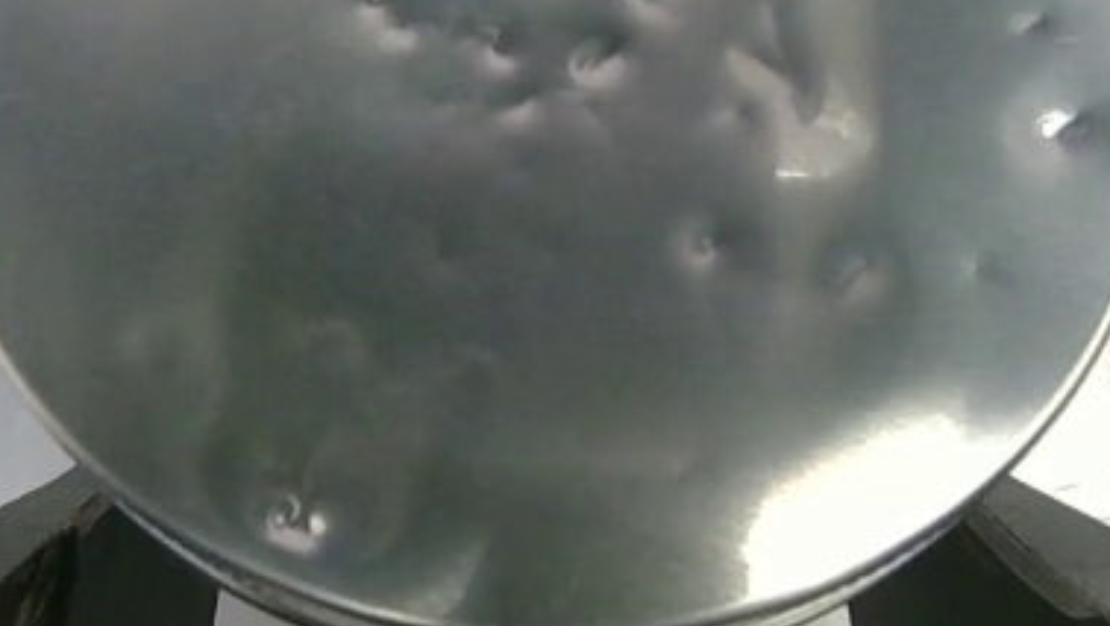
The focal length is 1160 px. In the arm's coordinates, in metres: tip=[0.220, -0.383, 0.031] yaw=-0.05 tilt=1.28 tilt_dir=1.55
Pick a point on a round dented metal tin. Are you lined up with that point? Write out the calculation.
Round dented metal tin: at (541, 72)
Spot straight below the gripper: (541, 419)
Gap right in the image ~ 0.008 m
Gap up in the image ~ 0.000 m
Image right, in the arm's axes = (cos(yaw), sin(yaw)) = (cos(-0.05), sin(-0.05)) = (0.999, -0.050)
Image up, in the arm's axes = (-sin(yaw), cos(yaw)) = (0.050, 0.999)
Move = gap right * image right + gap up * image up = 0.008 * (0.999, -0.050) + 0.000 * (0.050, 0.999) = (0.008, 0.000) m
Goal = tip + move = (0.220, -0.383) + (0.008, 0.000) = (0.228, -0.383) m
Length of the move = sqrt(0.008**2 + 0.000**2) = 0.008 m
Lined up (within 0.02 m)? 0.008 < 0.02, so yes
